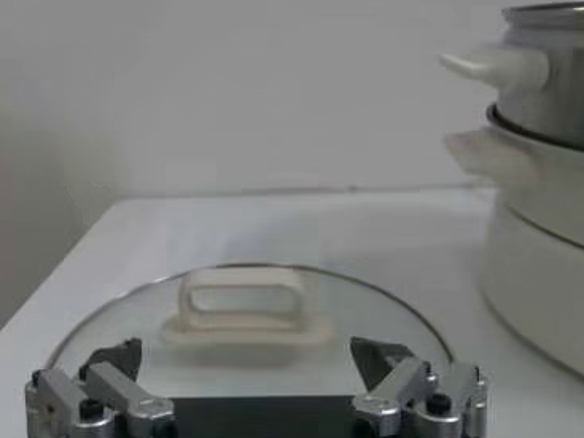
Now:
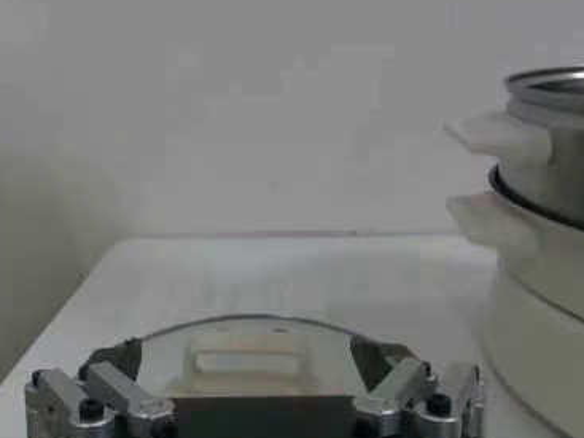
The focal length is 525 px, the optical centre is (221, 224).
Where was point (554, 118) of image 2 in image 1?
[552, 39]
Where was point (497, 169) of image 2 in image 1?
[494, 107]
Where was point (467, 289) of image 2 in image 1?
[466, 238]
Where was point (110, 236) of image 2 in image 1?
[108, 197]
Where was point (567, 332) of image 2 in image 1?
[565, 259]
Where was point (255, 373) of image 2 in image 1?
[250, 309]
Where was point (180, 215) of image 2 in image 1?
[178, 174]
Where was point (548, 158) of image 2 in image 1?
[545, 81]
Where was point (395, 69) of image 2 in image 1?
[394, 19]
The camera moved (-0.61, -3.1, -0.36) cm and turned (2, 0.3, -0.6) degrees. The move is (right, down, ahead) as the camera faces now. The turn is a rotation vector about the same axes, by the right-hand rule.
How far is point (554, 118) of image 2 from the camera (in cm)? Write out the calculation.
Match in image 1: (552, 39)
Lens distortion: small
Without the rotation = (552, 39) rotated by (-2, -0.3, 0.6) degrees = (546, 63)
Shift in y = 63 - 118 = -55 px
Pixels from centre = 63 - 224 = -161 px
Depth = (focal length × move down - pixels from centre × move ahead) / shift = (525 × (-3.1) - (-161) × (-0.36)) / (-55) = (-1627.5 - 57.96) / (-55) = -1685.46 / (-55) = 30.6 cm
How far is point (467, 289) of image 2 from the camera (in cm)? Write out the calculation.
Match in image 1: (466, 238)
Lens distortion: small
Without the rotation = (466, 238) rotated by (-2, -0.3, 0.6) degrees = (463, 259)
Shift in y = 259 - 289 = -30 px
Pixels from centre = 259 - 224 = 35 px
Depth = (focal length × move down - pixels from centre × move ahead) / shift = (525 × (-3.1) - 35 × (-0.36)) / (-30) = (-1627.5 - (-12.6)) / (-30) = -1614.9 / (-30) = 53.8 cm
